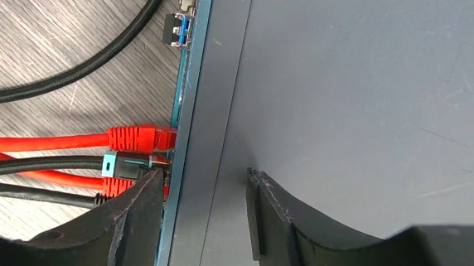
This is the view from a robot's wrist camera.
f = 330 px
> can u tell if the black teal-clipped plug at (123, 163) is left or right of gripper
left
